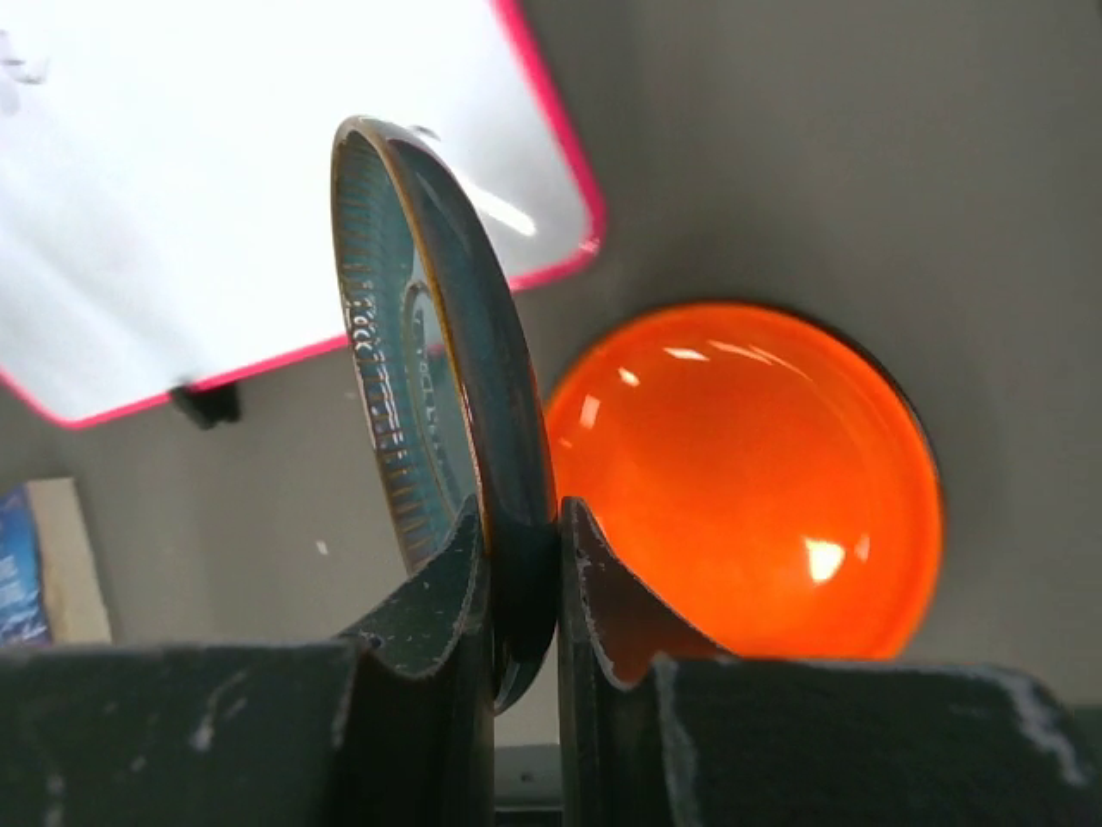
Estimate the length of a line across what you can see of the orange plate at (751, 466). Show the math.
Real size ~ 14.6 cm
Opposite edges: (610, 336), (917, 622)
Size in pixels = sqrt((917 - 610)**2 + (622 - 336)**2) = 420 px
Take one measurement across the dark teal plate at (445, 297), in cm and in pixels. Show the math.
Real size ~ 10.7 cm
Opposite edges: (389, 124), (517, 695)
Size in pixels = sqrt((517 - 389)**2 + (695 - 124)**2) = 585 px
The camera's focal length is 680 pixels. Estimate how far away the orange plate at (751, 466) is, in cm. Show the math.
Depth = focal length * real size / size in pixels = 680 * 14.6 / 420 = 23.6 cm
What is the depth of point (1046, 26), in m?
0.217
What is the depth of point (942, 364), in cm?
23.7
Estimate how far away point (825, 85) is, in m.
0.248
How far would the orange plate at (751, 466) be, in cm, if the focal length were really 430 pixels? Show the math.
Depth = focal length * real size / size in pixels = 430 * 14.6 / 420 = 14.9 cm
